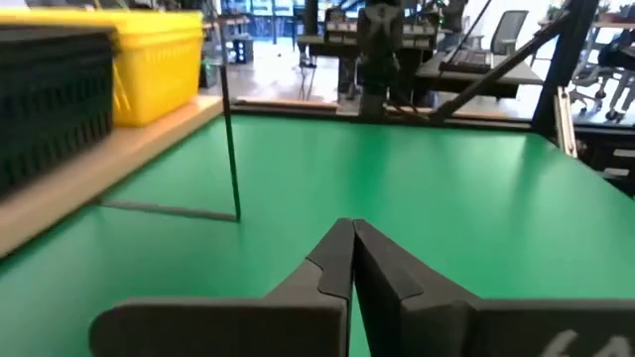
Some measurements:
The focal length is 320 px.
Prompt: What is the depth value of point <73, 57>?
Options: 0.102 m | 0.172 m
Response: 0.172 m

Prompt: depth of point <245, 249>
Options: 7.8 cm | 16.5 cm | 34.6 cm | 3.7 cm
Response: 34.6 cm

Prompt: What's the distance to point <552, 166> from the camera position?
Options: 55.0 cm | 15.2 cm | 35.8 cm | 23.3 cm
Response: 55.0 cm

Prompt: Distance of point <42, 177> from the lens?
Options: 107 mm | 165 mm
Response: 165 mm

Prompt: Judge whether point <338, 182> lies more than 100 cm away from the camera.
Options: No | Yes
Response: No

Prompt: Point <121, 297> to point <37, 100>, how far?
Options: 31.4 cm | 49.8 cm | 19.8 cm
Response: 19.8 cm

